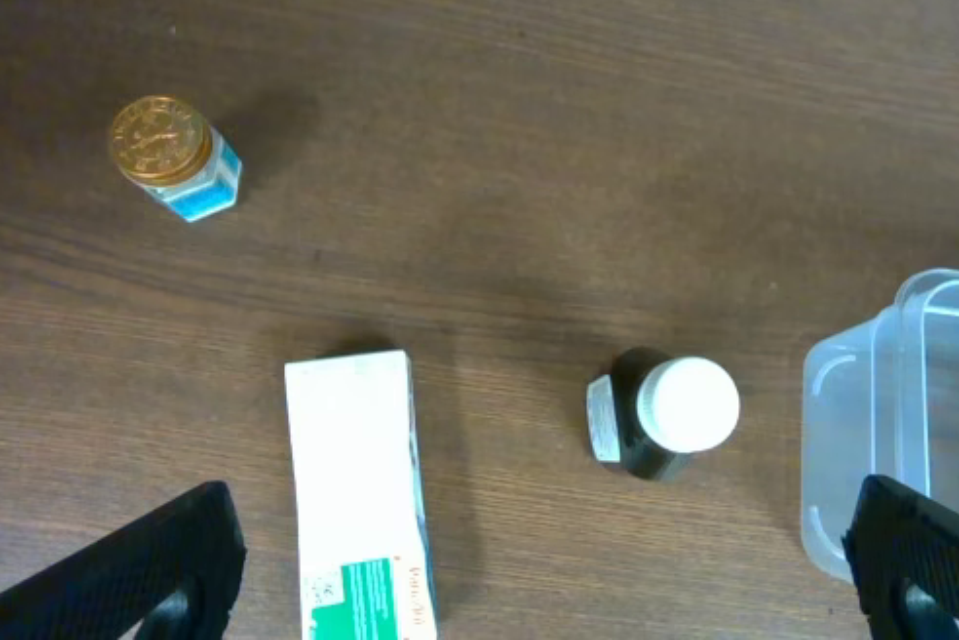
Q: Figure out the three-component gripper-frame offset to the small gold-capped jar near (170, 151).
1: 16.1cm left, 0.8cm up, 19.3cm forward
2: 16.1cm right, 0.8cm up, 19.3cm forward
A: 1
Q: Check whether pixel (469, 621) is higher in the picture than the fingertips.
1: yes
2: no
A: 2
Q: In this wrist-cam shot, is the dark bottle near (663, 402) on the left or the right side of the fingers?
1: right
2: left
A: 1
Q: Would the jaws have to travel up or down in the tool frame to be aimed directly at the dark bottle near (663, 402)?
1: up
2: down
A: 2
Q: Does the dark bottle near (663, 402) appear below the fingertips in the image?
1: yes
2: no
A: 2
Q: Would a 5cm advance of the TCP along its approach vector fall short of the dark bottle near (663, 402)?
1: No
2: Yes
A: 2
